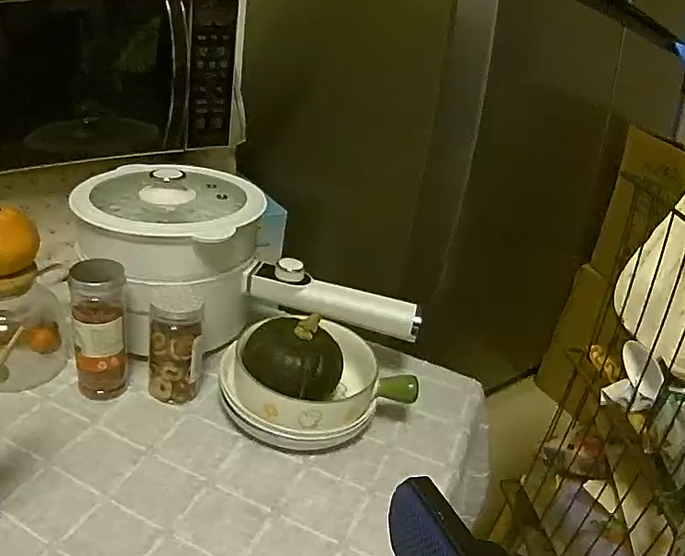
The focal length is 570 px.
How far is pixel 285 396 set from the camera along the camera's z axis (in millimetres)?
524

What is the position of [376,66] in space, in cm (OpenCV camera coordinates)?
(6.6, -32.4, 83.6)

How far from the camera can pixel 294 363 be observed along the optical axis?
537 mm

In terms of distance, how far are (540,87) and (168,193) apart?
54.8 cm

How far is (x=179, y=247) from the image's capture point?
0.571m

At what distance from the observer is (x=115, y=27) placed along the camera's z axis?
0.663m

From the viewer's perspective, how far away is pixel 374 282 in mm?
929

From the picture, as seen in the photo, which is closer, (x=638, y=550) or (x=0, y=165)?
(x=638, y=550)

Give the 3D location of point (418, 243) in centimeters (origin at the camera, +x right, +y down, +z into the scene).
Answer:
(11.4, -5.1, 83.7)

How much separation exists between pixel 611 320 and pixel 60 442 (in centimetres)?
100.9

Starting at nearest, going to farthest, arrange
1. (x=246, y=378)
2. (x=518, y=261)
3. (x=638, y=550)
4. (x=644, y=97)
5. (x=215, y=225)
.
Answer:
(x=638, y=550), (x=246, y=378), (x=215, y=225), (x=518, y=261), (x=644, y=97)

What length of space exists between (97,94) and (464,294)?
0.610 meters

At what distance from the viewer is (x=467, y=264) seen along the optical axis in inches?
33.06

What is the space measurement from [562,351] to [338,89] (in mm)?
710

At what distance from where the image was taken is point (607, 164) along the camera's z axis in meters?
1.013

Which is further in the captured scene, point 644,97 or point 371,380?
point 644,97

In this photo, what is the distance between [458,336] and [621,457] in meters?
0.443

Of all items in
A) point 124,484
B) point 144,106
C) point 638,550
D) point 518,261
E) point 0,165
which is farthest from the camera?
point 518,261

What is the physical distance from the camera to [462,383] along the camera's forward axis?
28.43 inches

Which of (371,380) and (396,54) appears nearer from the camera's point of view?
(371,380)

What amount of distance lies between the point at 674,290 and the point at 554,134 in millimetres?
490

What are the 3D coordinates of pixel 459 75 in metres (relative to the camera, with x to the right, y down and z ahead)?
(0.168, -0.268, 0.718)

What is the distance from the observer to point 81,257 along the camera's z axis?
0.604m
